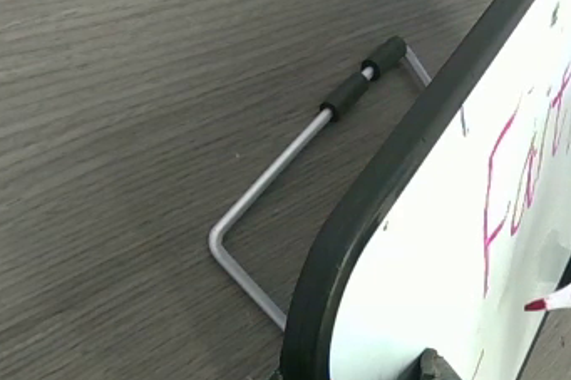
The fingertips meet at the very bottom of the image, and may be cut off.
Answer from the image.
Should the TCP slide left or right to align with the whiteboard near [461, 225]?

right

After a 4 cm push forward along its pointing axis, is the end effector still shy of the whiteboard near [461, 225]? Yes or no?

no

